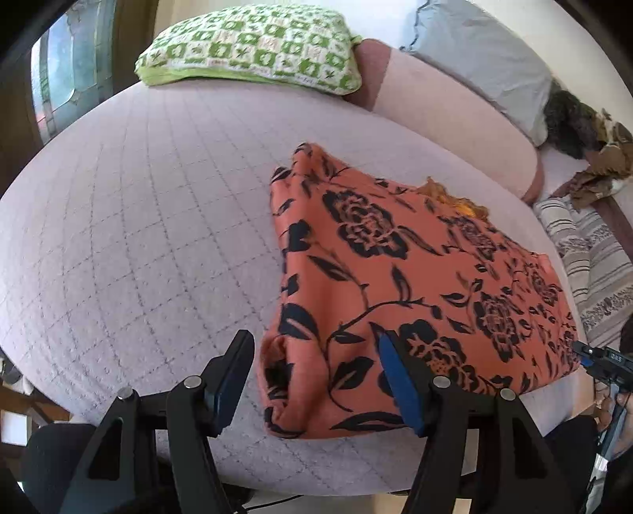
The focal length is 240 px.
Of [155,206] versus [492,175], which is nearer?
[155,206]

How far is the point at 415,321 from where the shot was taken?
156 mm

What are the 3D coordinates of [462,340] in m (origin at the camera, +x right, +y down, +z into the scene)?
(0.112, 0.055, 0.155)

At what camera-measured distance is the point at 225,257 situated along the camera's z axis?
7.08 inches

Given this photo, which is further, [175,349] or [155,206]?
[155,206]

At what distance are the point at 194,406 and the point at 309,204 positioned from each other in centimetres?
16.6

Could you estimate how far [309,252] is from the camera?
0.164m

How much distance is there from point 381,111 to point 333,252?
588 millimetres

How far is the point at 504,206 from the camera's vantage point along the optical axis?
48.4 centimetres

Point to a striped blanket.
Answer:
(593,261)

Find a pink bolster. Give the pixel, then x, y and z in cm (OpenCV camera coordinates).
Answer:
[454, 123], at (41.2, -42.7, 53.4)

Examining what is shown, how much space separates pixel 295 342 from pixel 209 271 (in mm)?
89

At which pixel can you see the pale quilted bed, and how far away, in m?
(139, 222), 0.172 m

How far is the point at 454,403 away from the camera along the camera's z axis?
62mm

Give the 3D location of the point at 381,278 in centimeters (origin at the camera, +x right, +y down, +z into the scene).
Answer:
(4.8, 0.8, 17.1)

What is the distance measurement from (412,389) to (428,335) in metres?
0.088

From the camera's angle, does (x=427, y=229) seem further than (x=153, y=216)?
Yes

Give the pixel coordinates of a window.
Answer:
(59,67)

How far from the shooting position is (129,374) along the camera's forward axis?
112 millimetres

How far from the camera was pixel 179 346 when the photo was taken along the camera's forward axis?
0.440 ft

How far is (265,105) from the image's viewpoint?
14.18 inches

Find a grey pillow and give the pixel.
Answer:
(482, 51)
